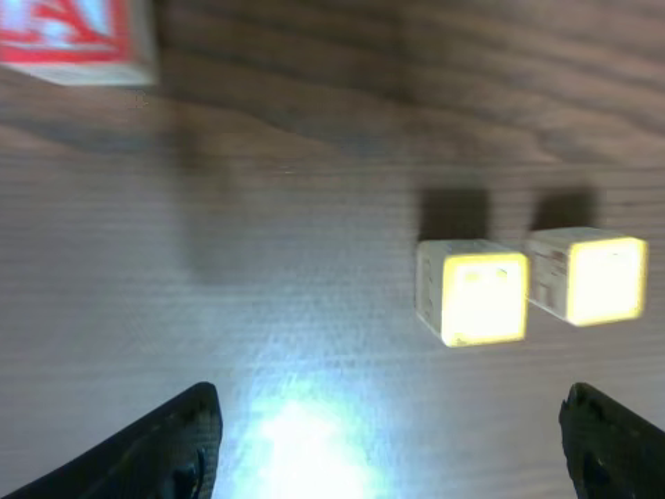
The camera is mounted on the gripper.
Q: Camera view: the red block left or right of the gripper?
A: left
Q: How far must I push the gripper forward so the fingertips line up with the red block?
A: 2.0 inches
